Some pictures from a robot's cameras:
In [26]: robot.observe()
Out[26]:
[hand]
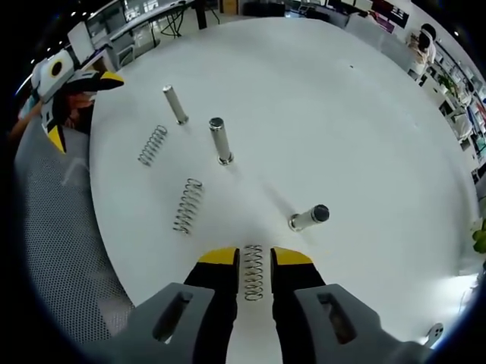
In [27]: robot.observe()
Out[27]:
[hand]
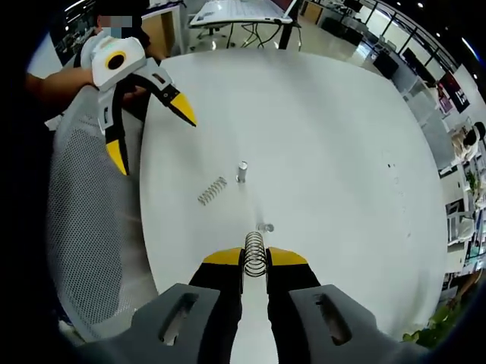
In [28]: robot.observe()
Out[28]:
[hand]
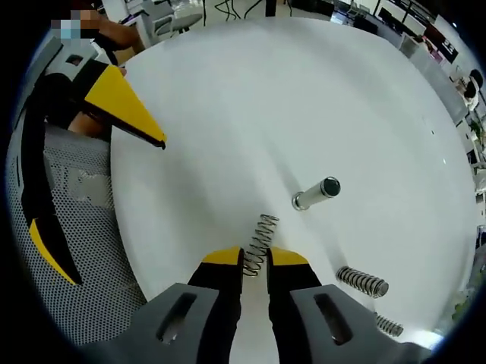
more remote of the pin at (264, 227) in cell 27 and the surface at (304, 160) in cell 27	The surface at (304, 160) in cell 27
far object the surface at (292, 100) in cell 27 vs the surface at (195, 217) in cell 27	The surface at (292, 100) in cell 27
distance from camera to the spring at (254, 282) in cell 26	124 mm
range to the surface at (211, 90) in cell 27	325 mm
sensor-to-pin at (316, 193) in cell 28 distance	85 mm
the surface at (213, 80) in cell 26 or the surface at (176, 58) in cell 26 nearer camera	The surface at (213, 80) in cell 26
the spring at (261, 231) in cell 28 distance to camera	126 mm
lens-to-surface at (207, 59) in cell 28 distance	197 mm
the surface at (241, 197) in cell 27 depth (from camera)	255 mm
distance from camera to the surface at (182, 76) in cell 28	185 mm
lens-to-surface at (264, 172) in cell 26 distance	163 mm
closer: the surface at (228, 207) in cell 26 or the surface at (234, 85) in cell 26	The surface at (228, 207) in cell 26
